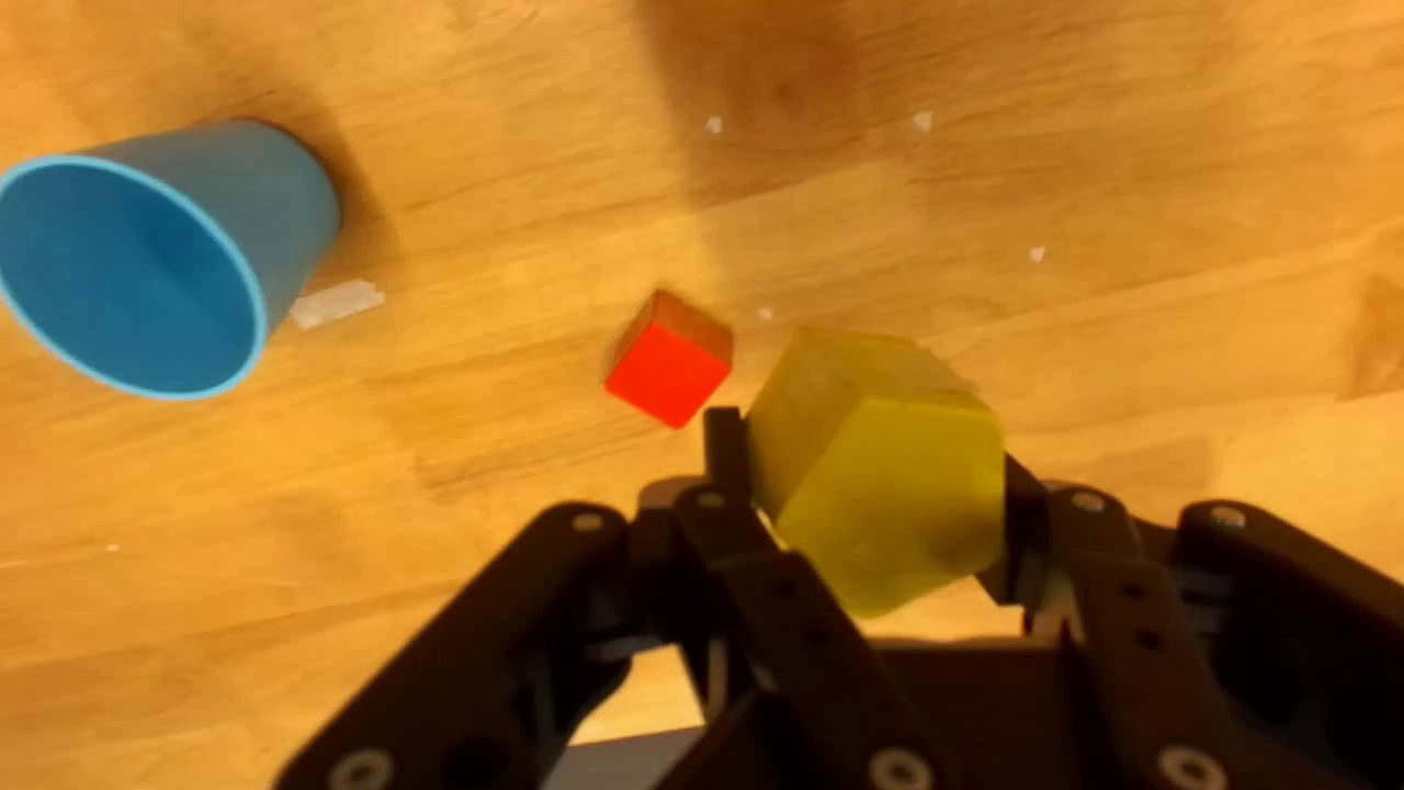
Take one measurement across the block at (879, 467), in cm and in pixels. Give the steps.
Physical span ≈ 5.3 cm
Opposite edges: (780, 357), (975, 573)
Span in the image = √((975 − 780)² + (573 − 357)²) = 291 px
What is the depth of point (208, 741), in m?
0.505
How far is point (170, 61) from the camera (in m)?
0.286
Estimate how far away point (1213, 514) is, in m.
0.120
